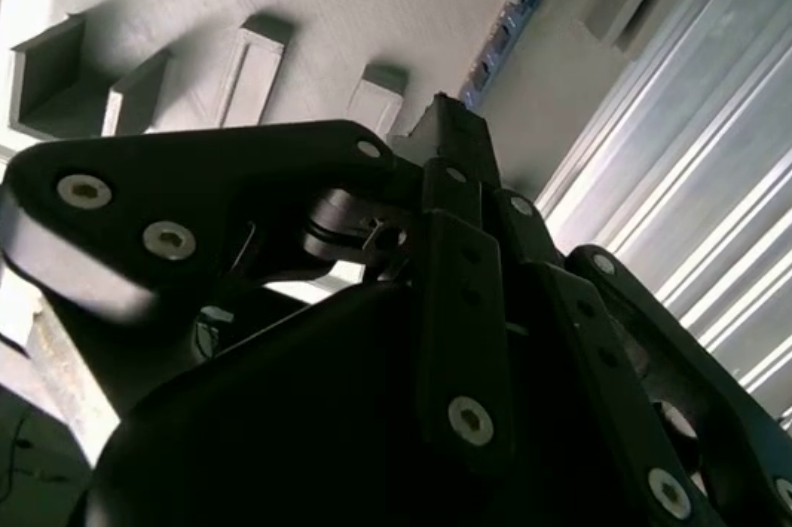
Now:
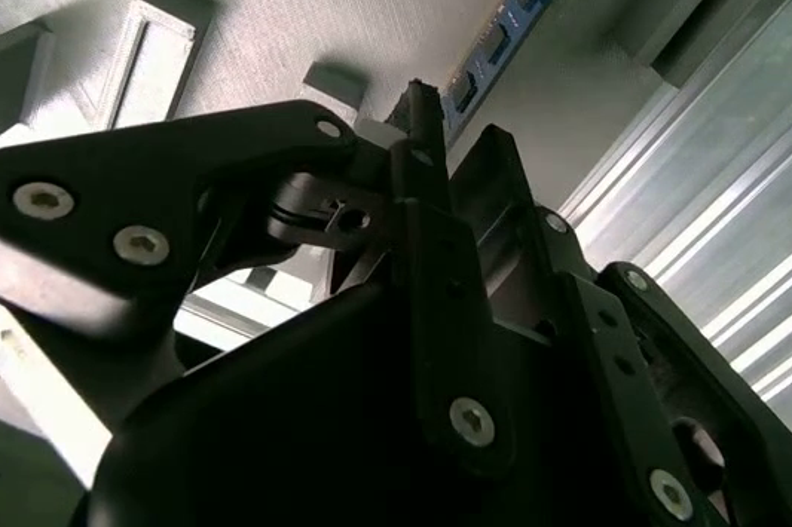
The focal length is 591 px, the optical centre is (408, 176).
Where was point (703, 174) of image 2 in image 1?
[673, 127]
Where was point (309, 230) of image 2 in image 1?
moved
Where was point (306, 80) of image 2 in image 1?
[363, 77]
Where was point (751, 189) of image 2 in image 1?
[712, 136]
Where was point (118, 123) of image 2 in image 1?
[225, 122]
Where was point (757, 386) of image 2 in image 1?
[741, 303]
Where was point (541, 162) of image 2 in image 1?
[544, 127]
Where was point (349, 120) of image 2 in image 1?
[397, 104]
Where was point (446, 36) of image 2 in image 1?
[464, 36]
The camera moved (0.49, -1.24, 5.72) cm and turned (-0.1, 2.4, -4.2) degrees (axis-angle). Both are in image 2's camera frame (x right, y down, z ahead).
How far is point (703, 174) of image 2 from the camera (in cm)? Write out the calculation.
In image 1: (673, 127)
Lens distortion: small
Without the rotation = (673, 127) rotated by (0.1, -2.4, 4.2) degrees = (647, 145)
Parallax in x = 647 - 703 = -56 px
Pixels from centre = 647 - 408 = 239 px
Depth = (focal length * move right - pixels from centre * move ahead) / parallax = (591 * 0.49 - 239 * 5.72) / (-56) = (289.59 - 1367.08) / (-56) = -1077.49 / (-56) = 19.2 cm
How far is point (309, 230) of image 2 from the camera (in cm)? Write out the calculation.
In image 1: it moved, so can't triangulate
Estimated depth ≈ 11.4 cm
